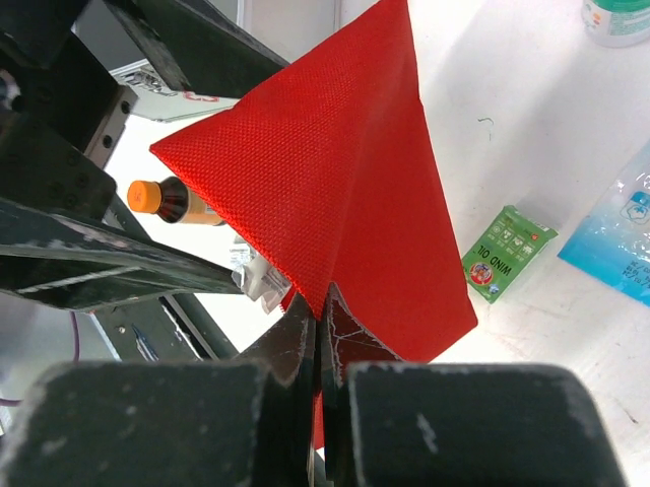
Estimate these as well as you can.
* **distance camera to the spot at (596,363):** 243mm.
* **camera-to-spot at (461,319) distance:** 242mm.
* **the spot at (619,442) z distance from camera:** 237mm.
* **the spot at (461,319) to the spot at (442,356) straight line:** 66mm.
